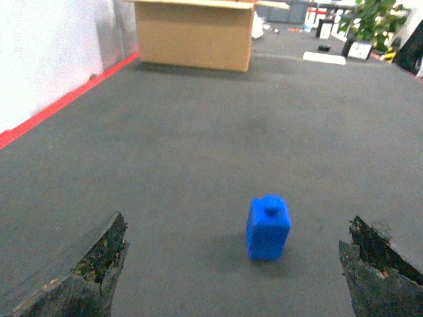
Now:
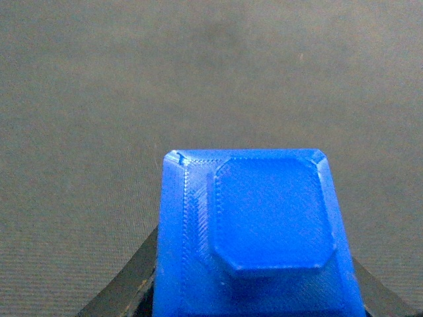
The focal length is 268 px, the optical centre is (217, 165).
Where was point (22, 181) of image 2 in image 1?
[164, 198]
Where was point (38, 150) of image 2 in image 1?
[167, 184]
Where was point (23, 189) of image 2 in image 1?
[165, 201]
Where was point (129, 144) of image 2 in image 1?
[212, 183]
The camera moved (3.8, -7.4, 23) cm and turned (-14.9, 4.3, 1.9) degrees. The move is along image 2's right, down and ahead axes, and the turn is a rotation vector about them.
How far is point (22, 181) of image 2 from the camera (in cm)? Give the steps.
In image 1: (164, 198)
Lens distortion: small
Corrected for the turn = (164, 198) rotated by (14.9, -4.3, -1.9) degrees = (143, 130)
Shift in x = 143 - 22 = 121 px
Pixels from centre = 143 - 217 = -74 px
Depth = (focal length · move right - pixels from centre · move ahead) / shift = (268 · 3.8 - (-74) · 23) / 121 = (1018.4 - (-1702)) / 121 = 2720.4 / 121 = 22.5 cm
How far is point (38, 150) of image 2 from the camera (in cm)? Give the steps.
In image 1: (167, 184)
Lens distortion: small
Corrected for the turn = (167, 184) rotated by (14.9, -4.3, -1.9) degrees = (144, 115)
Shift in x = 144 - 38 = 106 px
Pixels from centre = 144 - 217 = -73 px
Depth = (focal length · move right - pixels from centre · move ahead) / shift = (268 · 3.8 - (-73) · 23) / 106 = (1018.4 - (-1679)) / 106 = 2697.4 / 106 = 25.4 cm
